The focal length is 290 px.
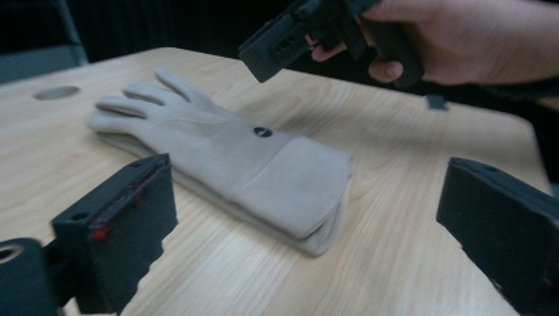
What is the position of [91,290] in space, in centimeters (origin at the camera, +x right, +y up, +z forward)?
(-4.0, -2.8, 6.0)

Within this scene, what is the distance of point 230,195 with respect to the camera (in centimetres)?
19.6

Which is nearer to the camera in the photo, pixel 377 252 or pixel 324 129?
pixel 377 252

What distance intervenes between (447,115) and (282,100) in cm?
19.1

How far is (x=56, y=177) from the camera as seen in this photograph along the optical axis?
0.730 feet

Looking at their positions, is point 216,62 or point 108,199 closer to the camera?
point 108,199

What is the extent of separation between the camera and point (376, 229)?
184mm

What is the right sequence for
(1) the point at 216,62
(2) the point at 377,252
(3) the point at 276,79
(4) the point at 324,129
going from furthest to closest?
(1) the point at 216,62 → (3) the point at 276,79 → (4) the point at 324,129 → (2) the point at 377,252

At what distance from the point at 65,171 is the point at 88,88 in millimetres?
199

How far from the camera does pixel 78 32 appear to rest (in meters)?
1.395

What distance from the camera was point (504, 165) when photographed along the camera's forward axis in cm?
24.6

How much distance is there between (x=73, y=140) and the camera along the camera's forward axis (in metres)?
0.269

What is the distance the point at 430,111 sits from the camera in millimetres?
333

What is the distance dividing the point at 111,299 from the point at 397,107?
1.131 feet

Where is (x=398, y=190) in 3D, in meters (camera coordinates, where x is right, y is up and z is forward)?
(0.091, -0.024, 0.217)

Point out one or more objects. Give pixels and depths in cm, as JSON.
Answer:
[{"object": "glove", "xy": [224, 158], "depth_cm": 22.0}]

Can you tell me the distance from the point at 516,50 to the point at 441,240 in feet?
0.482

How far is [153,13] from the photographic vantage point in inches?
63.33
